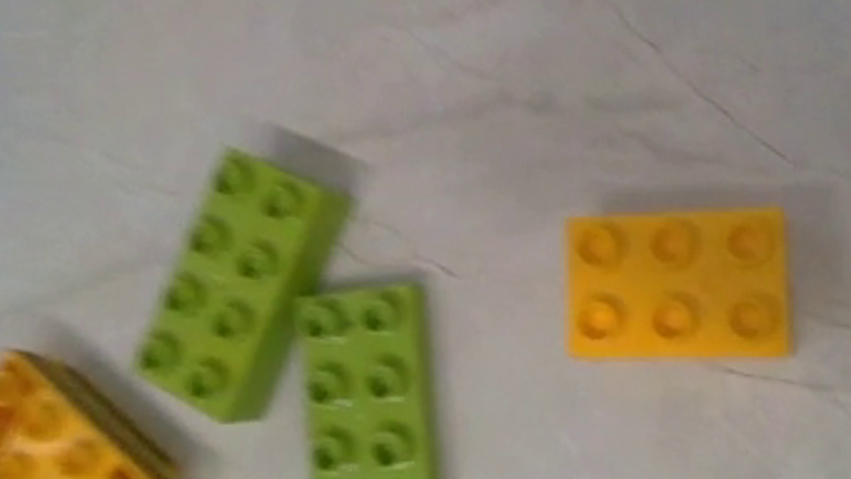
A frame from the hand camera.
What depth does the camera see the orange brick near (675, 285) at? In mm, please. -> I'd estimate 211mm.
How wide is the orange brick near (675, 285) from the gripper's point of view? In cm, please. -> Close to 3.1cm.
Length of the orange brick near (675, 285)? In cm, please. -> Probably 4.8cm.
